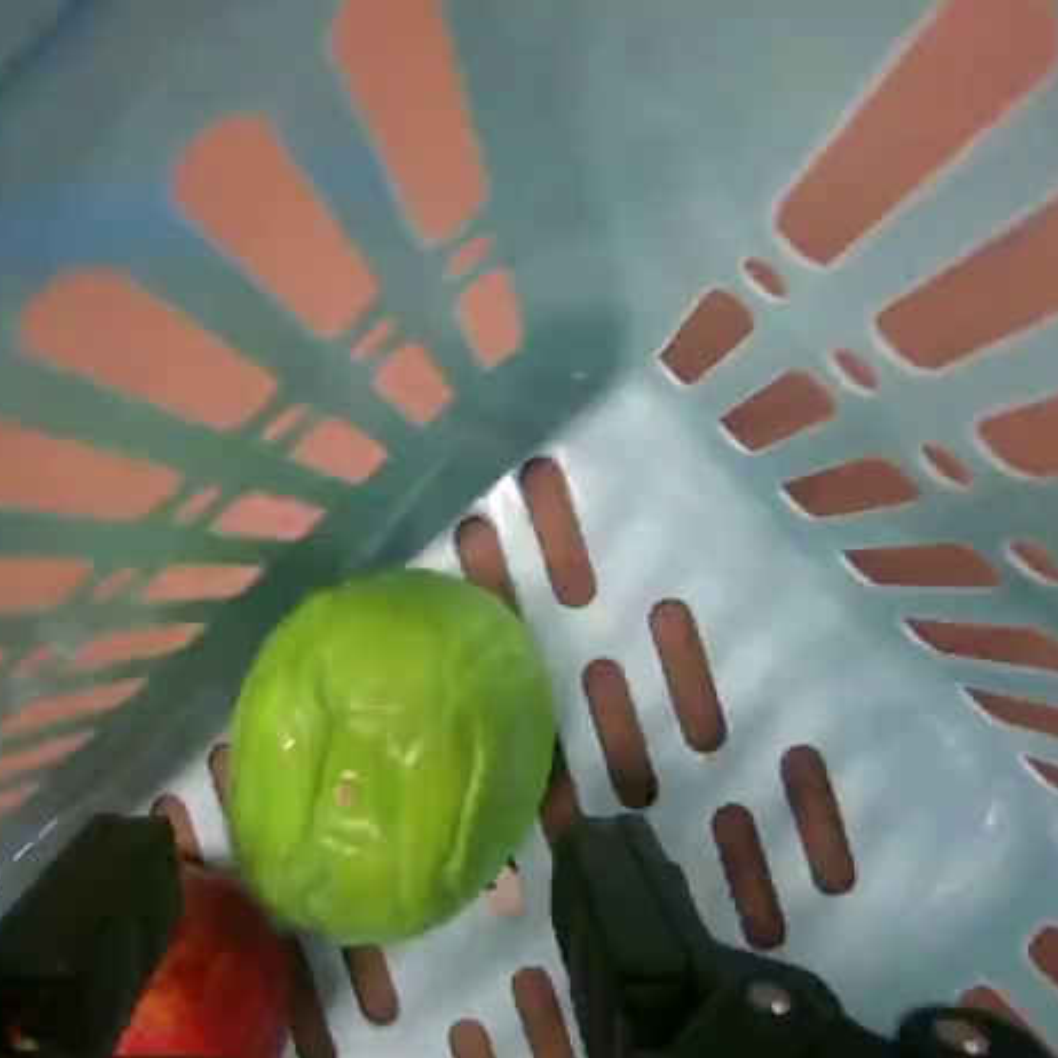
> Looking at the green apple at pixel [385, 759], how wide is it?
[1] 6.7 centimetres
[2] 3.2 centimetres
1
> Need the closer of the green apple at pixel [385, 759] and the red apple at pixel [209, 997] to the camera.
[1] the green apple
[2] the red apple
1
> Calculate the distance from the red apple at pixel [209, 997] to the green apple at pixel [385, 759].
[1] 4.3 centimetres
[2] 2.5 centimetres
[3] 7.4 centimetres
3
